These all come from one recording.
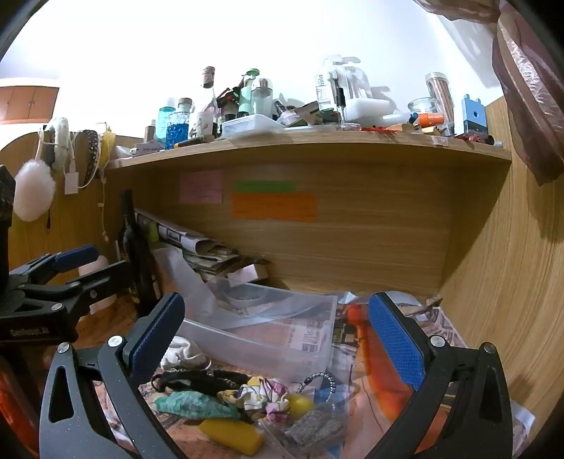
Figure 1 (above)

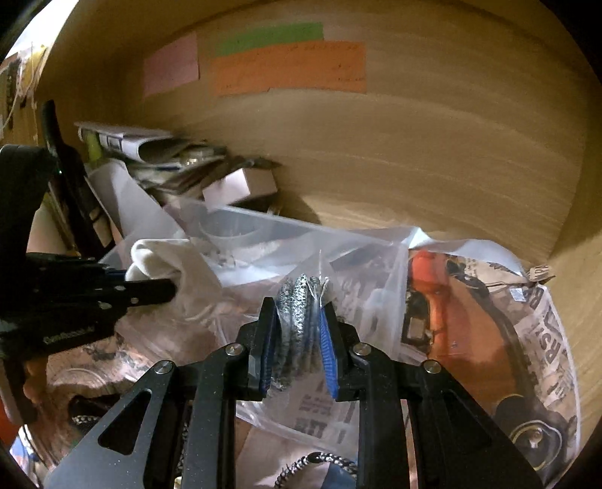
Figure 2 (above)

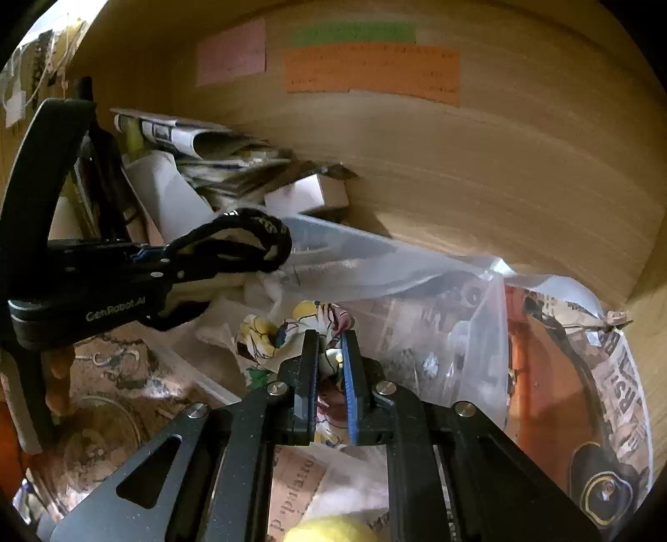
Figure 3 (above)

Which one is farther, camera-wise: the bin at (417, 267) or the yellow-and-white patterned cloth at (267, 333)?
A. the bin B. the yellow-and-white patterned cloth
A

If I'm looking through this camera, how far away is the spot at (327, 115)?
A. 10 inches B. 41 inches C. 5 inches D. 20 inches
A

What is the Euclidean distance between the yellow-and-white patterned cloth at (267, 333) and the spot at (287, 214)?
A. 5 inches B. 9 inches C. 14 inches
A

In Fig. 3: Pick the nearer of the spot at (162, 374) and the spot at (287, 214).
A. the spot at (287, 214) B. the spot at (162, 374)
B

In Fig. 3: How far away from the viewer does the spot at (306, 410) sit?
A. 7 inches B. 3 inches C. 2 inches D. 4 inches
B

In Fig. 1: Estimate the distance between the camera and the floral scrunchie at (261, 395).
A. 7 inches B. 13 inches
A

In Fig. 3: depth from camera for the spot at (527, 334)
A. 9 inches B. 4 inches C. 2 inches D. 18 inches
A

